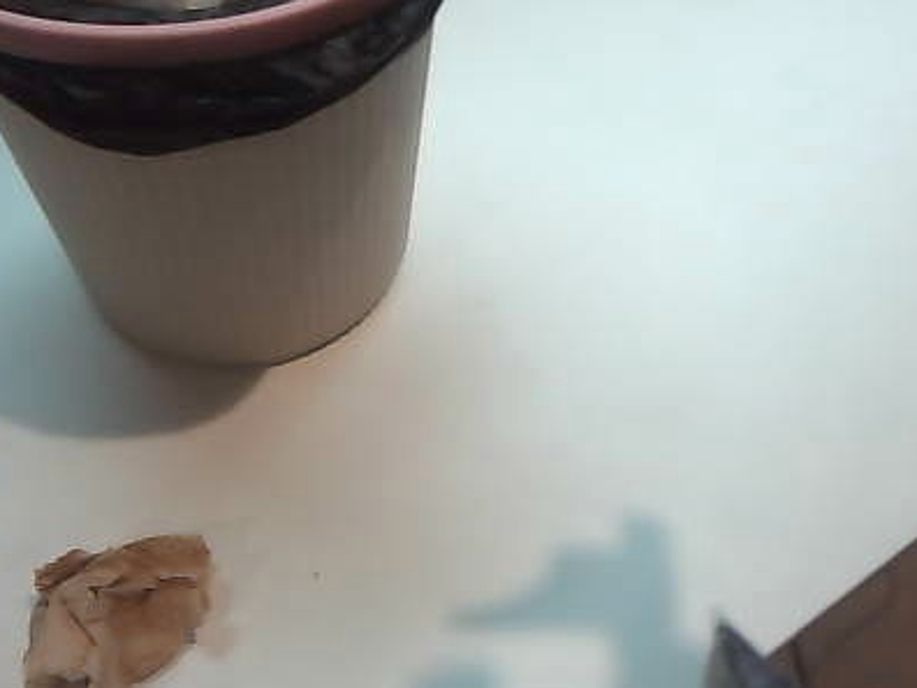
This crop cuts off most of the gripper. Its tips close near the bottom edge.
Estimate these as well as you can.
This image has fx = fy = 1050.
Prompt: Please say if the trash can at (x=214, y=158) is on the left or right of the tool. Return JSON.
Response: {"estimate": "left"}

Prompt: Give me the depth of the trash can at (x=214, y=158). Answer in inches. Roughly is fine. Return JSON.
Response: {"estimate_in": 16}

